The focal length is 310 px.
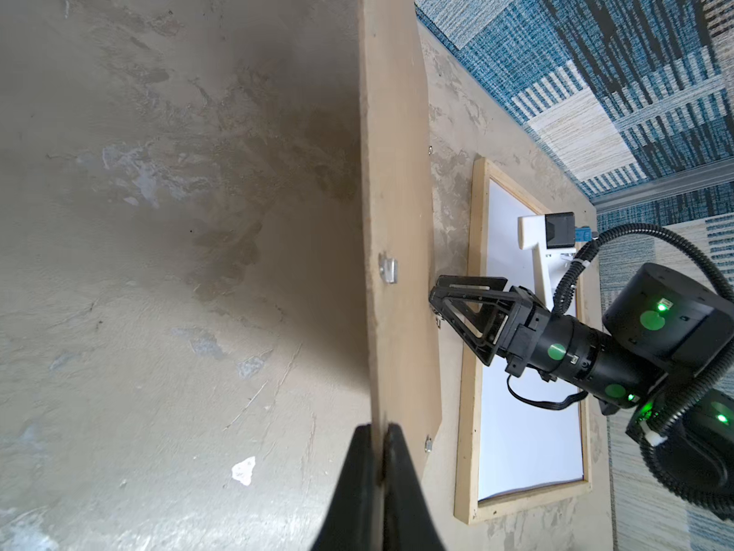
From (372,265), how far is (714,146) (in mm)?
861

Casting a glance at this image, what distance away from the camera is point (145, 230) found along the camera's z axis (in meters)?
0.22

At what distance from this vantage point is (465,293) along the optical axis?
0.30 metres

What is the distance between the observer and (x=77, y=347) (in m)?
0.19

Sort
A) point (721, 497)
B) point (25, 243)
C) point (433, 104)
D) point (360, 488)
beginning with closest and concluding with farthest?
point (360, 488) < point (25, 243) < point (721, 497) < point (433, 104)

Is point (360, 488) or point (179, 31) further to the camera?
point (179, 31)

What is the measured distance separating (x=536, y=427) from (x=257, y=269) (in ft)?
1.51

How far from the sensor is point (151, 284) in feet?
0.72

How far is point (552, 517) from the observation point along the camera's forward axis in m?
0.46

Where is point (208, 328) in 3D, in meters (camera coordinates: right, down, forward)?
(-0.117, 0.037, 0.234)

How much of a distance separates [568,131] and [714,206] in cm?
33.7

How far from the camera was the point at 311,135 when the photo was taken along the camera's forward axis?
306 millimetres

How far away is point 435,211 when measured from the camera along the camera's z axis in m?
0.40

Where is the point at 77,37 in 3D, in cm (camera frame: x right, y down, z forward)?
(-19.7, -15.2, 21.2)

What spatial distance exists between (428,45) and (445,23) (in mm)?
64

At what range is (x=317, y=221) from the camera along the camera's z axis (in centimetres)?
29.7

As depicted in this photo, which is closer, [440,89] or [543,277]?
[543,277]

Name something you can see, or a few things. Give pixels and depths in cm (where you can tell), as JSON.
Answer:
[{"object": "plain white sheet", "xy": [525, 443], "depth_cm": 44.1}, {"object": "brown backing board", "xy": [397, 215]}]
